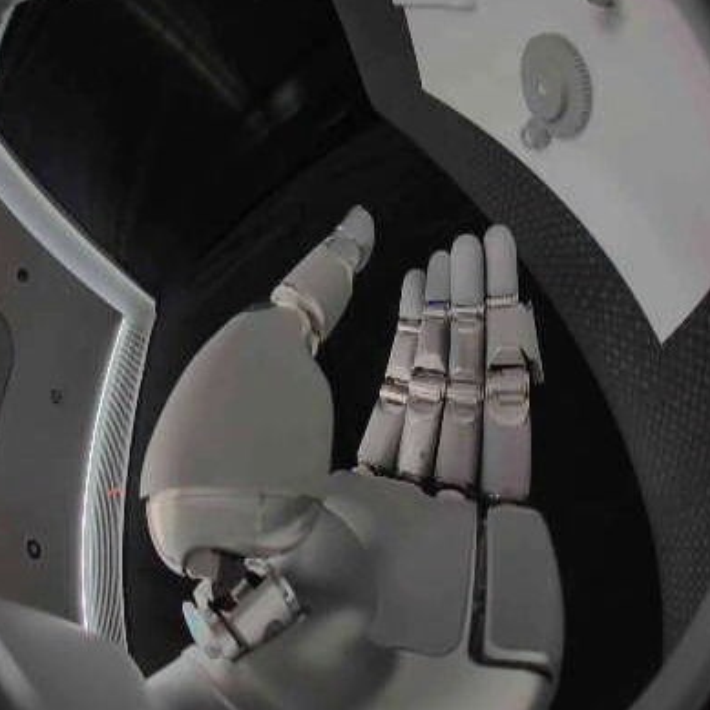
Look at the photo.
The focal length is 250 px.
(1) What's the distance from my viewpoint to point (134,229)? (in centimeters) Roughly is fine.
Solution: Approximately 108 centimeters.
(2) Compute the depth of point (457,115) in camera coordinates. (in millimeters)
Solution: Approximately 240 millimeters.
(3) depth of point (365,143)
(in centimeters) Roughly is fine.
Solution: Approximately 116 centimeters.
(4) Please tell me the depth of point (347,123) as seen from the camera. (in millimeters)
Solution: Approximately 1108 millimeters.
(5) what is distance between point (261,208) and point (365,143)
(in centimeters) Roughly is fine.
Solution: Approximately 69 centimeters.
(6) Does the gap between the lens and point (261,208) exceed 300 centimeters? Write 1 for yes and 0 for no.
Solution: 0
